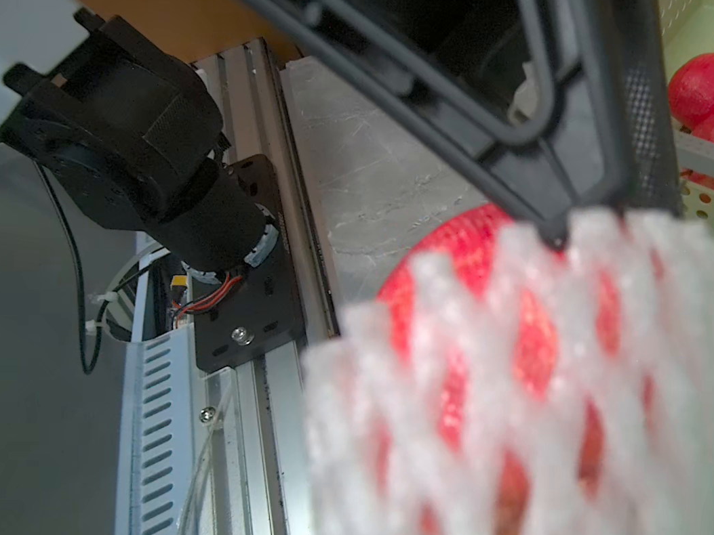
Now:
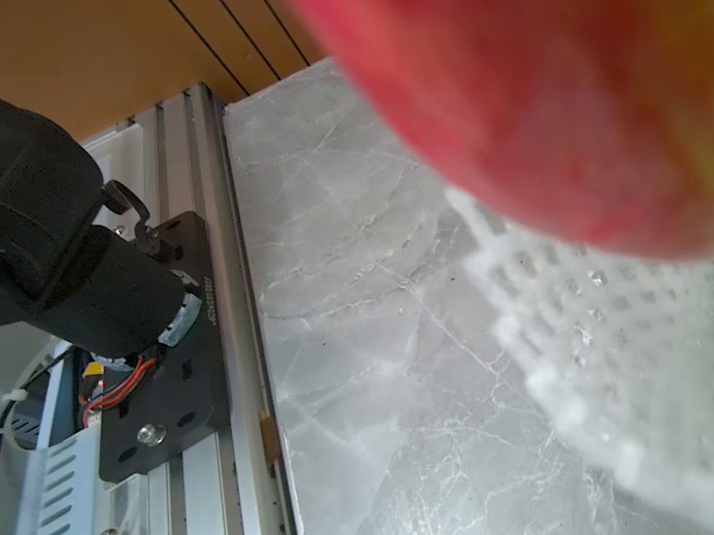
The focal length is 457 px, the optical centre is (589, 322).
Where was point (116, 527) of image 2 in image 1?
[214, 406]
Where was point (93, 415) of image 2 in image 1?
[185, 318]
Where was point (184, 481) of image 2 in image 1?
[266, 378]
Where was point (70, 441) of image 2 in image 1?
[163, 337]
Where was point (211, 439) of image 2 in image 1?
[290, 346]
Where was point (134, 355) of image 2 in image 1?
[223, 271]
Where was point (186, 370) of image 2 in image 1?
[268, 288]
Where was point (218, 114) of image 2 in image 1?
[275, 69]
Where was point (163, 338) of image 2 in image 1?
[248, 259]
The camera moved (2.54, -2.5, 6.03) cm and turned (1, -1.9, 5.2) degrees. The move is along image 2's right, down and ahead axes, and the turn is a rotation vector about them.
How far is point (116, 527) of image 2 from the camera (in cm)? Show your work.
Match in image 1: (214, 406)
Lens distortion: small, but non-square pixels can throw off triangulation
Estimated depth ~ 25.1 cm
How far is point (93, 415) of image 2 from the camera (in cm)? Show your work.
Match in image 1: (185, 318)
Lens distortion: small
Without the rotation = (185, 318) rotated by (-1, 1.9, -5.2) degrees = (213, 361)
Parallax in x = 213 - 93 = 120 px
Pixels from centre = 213 - 589 = -376 px
Depth = (focal length * move right - pixels from centre * move ahead) / parallax = (457 * 2.54 - (-376) * 6.03) / 120 = (1160.78 - (-2267.28)) / 120 = 3428.06 / 120 = 28.6 cm
